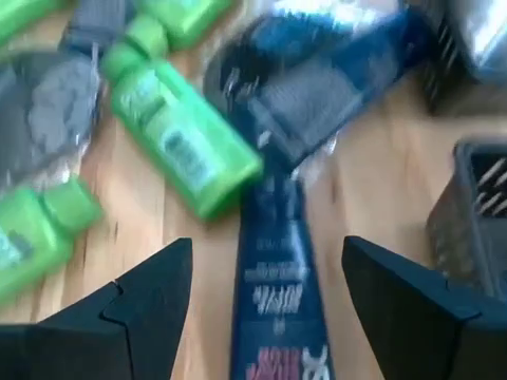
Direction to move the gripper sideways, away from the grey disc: right.
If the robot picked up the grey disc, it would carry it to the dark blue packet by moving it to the right in the frame.
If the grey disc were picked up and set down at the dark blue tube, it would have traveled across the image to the right.
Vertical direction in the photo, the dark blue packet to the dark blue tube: down.
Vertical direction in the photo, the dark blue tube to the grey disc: up.
